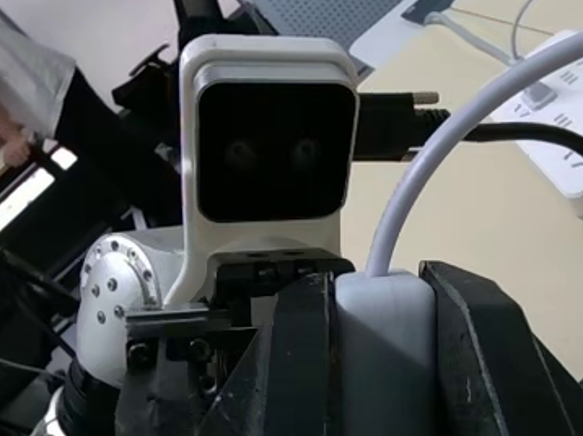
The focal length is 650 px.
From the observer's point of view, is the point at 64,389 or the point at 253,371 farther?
the point at 64,389

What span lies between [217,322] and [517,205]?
309 mm

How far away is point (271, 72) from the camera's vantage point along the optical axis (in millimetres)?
159

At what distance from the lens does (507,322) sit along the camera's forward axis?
73 mm

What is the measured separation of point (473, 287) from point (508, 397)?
0.022 metres

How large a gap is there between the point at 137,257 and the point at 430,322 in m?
0.199

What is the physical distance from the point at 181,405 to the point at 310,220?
2.40 inches

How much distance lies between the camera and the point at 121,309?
271mm

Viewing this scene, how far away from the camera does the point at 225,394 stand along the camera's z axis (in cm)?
7.0

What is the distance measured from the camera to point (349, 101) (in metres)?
0.165

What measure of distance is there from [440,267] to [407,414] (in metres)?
0.022

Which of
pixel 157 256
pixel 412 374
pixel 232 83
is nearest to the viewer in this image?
pixel 412 374

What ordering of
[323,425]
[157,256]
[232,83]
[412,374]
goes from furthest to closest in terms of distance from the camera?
[157,256], [232,83], [412,374], [323,425]

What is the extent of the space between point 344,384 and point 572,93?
15.37 inches

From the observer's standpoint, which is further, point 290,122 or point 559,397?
point 290,122

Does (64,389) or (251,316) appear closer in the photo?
(251,316)

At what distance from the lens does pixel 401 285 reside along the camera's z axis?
8.7cm

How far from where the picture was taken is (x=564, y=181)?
0.374 m

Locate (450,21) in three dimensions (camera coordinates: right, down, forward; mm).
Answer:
(176, -217, 709)

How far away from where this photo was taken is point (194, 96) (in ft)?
0.520

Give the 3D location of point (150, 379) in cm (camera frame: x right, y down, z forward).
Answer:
(-3.7, 4.3, 17.1)

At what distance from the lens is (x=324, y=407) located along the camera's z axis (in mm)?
63

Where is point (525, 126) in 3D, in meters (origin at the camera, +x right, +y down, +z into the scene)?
(0.070, -0.028, 0.191)
